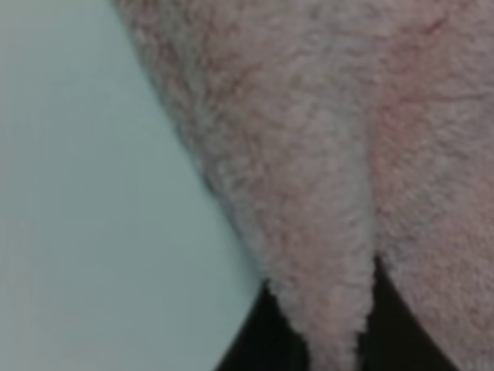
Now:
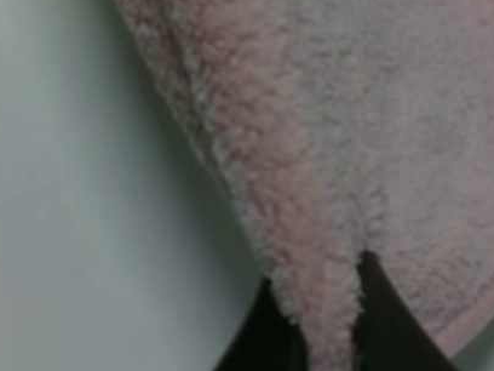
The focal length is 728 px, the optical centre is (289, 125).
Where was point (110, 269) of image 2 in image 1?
[106, 173]
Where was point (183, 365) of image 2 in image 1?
out of view
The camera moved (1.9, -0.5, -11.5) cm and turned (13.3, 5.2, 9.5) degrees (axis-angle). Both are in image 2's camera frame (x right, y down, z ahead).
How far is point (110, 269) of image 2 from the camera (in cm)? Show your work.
Match in image 1: (106, 173)
Lens distortion: small
With the camera's turn undone = (106, 173) rotated by (-13.3, -5.2, -9.5) degrees = (49, 390)
Shift in y = 390 - 269 = 121 px
Pixels from centre = 390 - 125 = 265 px
Depth = (focal length × move down - pixels from centre × move ahead) / shift = (728 × (-0.5) - 265 × (-11.5)) / 121 = (-364 - (-3047.5)) / 121 = 2683.5 / 121 = 22.2 cm
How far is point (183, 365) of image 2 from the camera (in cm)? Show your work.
Match in image 1: out of view, so can't triangulate
Estimated depth ≈ 21.3 cm
